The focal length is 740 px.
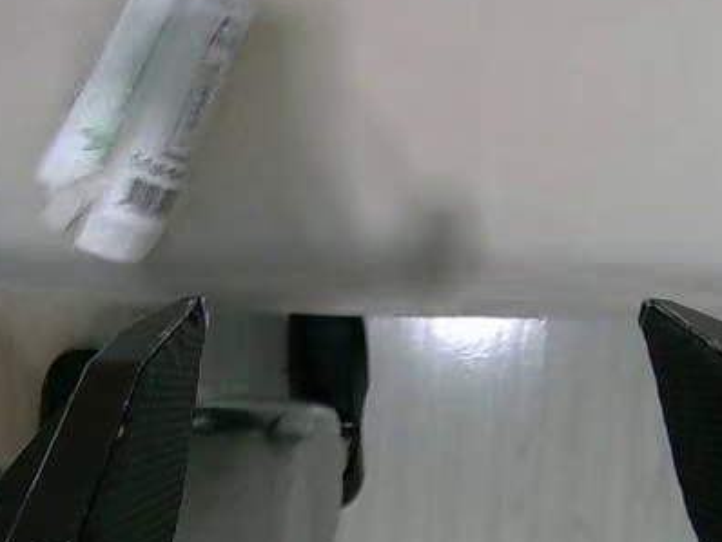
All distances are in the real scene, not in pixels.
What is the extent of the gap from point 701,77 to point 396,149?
0.10 m

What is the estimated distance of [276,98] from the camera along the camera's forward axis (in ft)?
0.77

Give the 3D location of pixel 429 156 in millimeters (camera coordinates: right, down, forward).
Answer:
(22, -36, 240)

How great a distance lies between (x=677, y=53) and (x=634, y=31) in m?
0.02

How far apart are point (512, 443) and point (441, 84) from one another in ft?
1.84

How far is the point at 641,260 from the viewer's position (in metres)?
0.25

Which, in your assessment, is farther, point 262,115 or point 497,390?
point 497,390

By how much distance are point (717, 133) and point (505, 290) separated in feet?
0.29

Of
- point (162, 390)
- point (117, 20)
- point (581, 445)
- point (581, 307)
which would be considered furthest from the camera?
point (581, 445)

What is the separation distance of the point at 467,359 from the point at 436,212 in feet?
1.67

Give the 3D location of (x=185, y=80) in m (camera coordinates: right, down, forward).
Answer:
(-0.055, -0.059, 0.232)

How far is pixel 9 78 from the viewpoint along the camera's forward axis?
228mm

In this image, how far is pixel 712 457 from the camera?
0.298 feet

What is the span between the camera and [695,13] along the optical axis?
238 mm

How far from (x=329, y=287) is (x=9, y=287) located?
10.5cm

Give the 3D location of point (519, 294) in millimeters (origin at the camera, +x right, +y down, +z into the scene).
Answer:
(57, 9, 268)

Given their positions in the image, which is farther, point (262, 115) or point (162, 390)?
point (262, 115)

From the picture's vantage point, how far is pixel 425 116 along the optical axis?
0.24 m

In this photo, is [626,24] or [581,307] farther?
[581,307]

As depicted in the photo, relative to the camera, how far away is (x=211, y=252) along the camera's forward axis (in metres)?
0.24

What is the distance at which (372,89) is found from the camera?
0.24 meters

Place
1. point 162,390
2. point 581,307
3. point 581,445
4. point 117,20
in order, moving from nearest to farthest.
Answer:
point 162,390
point 117,20
point 581,307
point 581,445

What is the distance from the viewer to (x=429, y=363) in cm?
73.0
